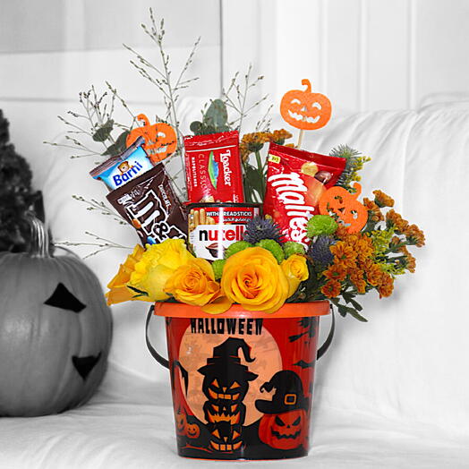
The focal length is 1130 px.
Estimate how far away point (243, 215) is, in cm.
128.8
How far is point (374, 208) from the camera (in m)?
1.297
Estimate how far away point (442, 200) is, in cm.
146.7
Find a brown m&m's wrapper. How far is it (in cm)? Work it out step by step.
Location: (151, 207)
Edge pixels: (129, 181), (182, 238)
Size in the image = sqrt((182 - 129)^2 + (238 - 181)^2) = 78 px
True size ≈ 9.3 cm
Distance = focal length * true size / size in the image = 1130 * 9.3 / 78 = 134.7 cm
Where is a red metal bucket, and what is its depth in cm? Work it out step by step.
Location: (243, 379)
Edge pixels: (239, 306), (244, 458)
Size in the image = sqrt((244 - 239)^2 + (458 - 306)^2) = 152 px
True size ≈ 17.3 cm
Distance = focal length * true size / size in the image = 1130 * 17.3 / 152 = 128.6 cm
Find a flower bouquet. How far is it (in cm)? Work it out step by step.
Location: (241, 252)
Edge pixels: (151, 12), (294, 456)
Size in the image = sqrt((294 - 151)^2 + (456 - 12)^2) = 466 px
True size ≈ 53.4 cm
Distance = focal length * true size / size in the image = 1130 * 53.4 / 466 = 129.5 cm
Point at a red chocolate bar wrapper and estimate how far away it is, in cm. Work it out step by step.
Location: (297, 187)
Edge pixels: (284, 239), (308, 151)
Size in the image = sqrt((308 - 284)^2 + (239 - 151)^2) = 91 px
True size ≈ 10.5 cm
Distance = focal length * true size / size in the image = 1130 * 10.5 / 91 = 130.4 cm
